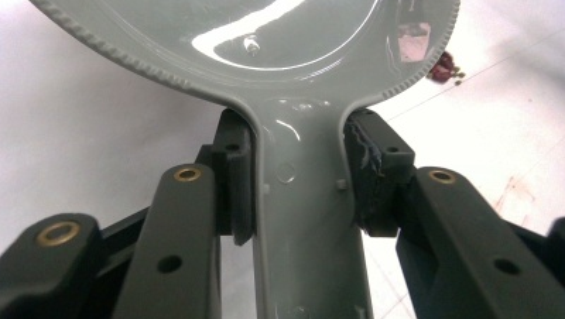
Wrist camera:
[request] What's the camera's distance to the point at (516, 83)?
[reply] Approx. 30.4 cm
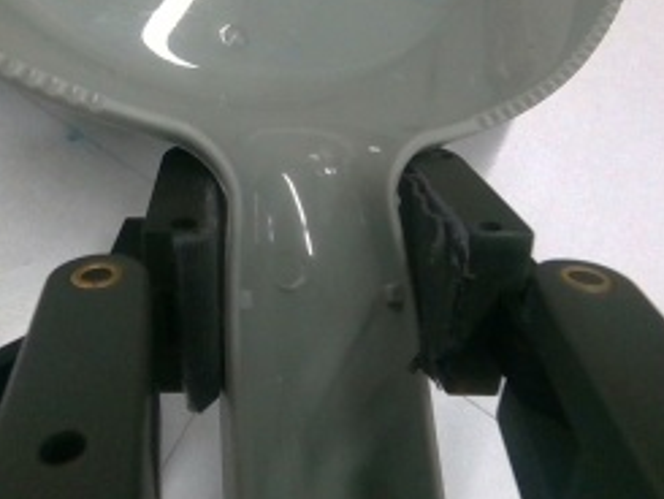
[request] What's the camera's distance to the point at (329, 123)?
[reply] Approx. 10.5 cm
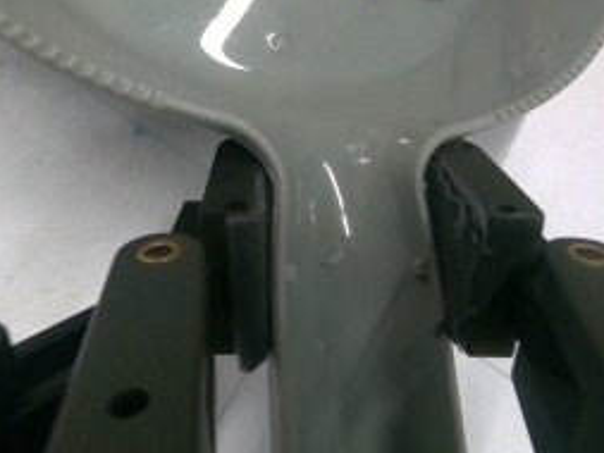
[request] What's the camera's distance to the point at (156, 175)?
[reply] Approx. 11.6 cm
